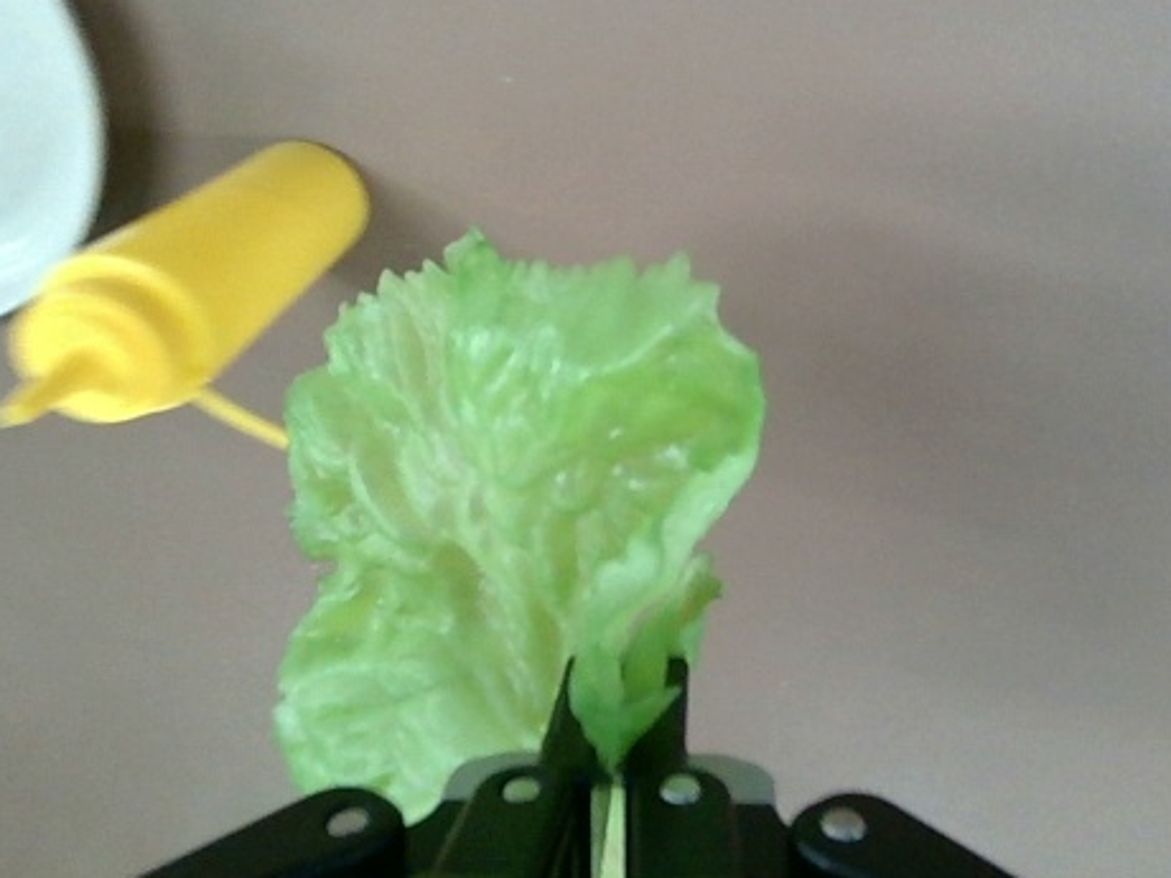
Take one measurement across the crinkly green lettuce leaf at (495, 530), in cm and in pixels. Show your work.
Physical size ≈ 6.5 cm
Opposite edges: (292, 508), (702, 554)
Size in the image = √((702 - 292)² + (554 - 508)²) = 413 px
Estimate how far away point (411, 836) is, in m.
0.114
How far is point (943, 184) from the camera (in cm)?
37.0
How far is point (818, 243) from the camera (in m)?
0.382
